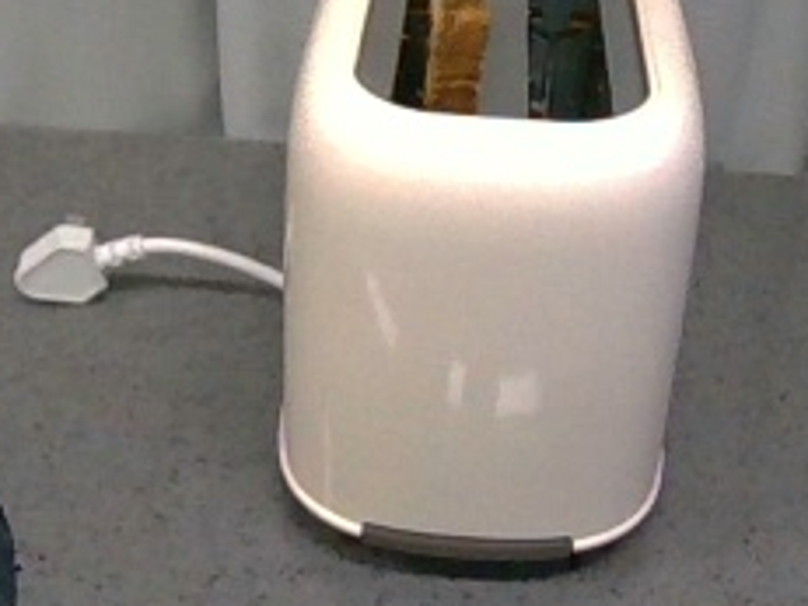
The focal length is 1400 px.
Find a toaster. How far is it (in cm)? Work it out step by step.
Location: (494, 257)
Opposite edges: (289, 221), (694, 238)
Apparent size = √((694 - 289)² + (238 - 221)²) = 405 px
True size ≈ 12.2 cm
Distance from the camera = focal length · true size / apparent size = 1400 · 12.2 / 405 = 42.2 cm
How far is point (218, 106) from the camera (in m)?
0.731
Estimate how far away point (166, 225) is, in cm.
65.4
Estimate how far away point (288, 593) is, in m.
0.466
